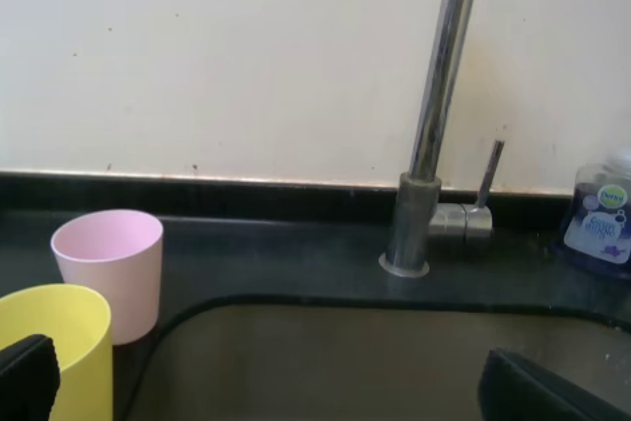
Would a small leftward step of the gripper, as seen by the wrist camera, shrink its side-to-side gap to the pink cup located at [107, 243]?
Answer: yes
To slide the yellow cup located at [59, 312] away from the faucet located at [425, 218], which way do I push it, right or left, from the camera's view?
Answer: left
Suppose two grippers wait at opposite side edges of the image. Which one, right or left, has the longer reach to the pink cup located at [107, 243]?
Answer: right
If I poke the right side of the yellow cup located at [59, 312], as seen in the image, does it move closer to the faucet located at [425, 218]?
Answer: no
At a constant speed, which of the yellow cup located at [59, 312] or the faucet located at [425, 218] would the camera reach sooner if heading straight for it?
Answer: the yellow cup
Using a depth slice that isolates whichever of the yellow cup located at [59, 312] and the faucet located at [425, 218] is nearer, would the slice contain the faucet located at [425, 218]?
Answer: no
